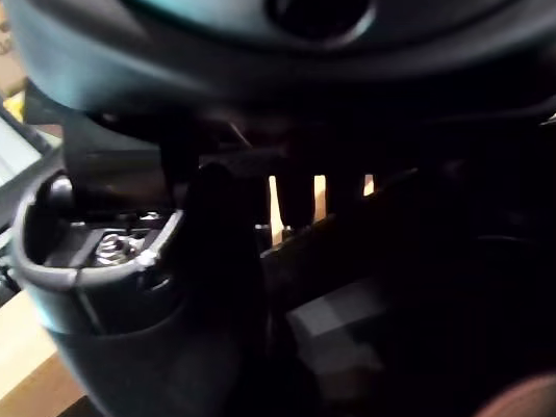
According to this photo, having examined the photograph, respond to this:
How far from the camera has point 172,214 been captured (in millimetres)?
62

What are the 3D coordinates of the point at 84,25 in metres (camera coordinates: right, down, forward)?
(-0.027, -0.026, 0.048)

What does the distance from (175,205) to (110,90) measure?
0.87 inches

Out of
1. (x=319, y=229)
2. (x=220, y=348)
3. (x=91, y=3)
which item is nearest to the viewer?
(x=91, y=3)

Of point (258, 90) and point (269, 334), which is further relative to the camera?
point (269, 334)

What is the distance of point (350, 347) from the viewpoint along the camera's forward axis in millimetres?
102

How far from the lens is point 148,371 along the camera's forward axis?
64mm

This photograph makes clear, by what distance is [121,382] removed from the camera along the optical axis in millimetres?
64

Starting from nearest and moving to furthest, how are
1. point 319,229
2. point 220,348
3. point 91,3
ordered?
1. point 91,3
2. point 220,348
3. point 319,229

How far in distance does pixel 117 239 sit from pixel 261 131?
0.033m

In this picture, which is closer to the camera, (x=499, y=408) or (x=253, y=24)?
(x=253, y=24)

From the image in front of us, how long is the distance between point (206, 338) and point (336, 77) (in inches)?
2.25

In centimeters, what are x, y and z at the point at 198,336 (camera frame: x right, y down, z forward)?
(-1.7, 2.7, 6.5)

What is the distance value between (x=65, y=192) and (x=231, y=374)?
5.4 cm

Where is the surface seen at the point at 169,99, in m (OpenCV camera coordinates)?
(-0.018, -0.018, 0.056)

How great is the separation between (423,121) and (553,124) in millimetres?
60

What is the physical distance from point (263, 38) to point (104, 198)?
0.041 metres

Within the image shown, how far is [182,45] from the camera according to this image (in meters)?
0.049

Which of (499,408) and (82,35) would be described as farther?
(499,408)

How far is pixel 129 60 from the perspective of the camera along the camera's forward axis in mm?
51

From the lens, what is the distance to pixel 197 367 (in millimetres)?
68

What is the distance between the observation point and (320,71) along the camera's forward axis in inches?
2.03

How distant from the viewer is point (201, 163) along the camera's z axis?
0.070 meters
